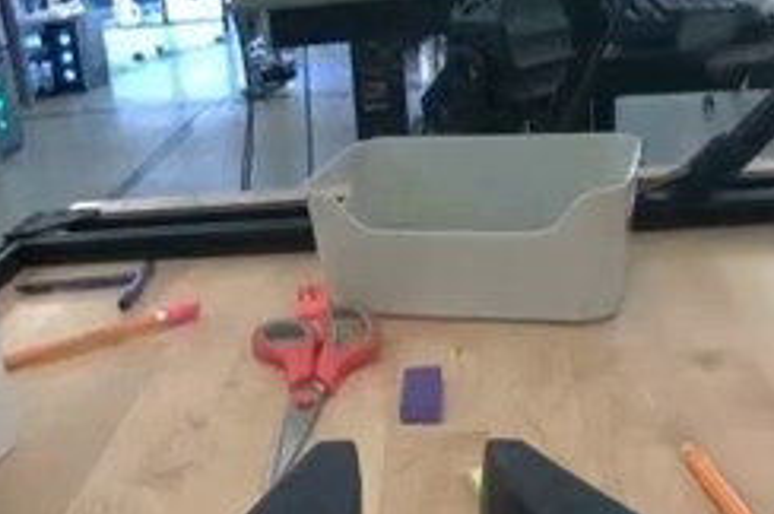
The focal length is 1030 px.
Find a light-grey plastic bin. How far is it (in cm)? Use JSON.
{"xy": [480, 255], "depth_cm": 57.4}
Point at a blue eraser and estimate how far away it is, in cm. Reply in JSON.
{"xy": [423, 395], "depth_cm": 52.2}
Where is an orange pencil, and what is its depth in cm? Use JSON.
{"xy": [176, 315], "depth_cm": 65.5}
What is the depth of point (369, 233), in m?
0.590
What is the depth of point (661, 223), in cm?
73.0
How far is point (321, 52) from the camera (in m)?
1.229
